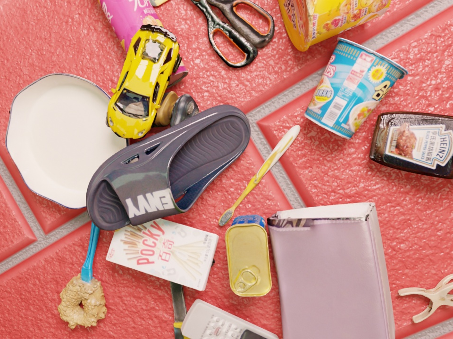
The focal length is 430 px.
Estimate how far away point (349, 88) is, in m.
0.525
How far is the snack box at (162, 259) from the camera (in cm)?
65.2
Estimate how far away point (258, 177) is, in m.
0.637
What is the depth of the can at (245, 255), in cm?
62.6
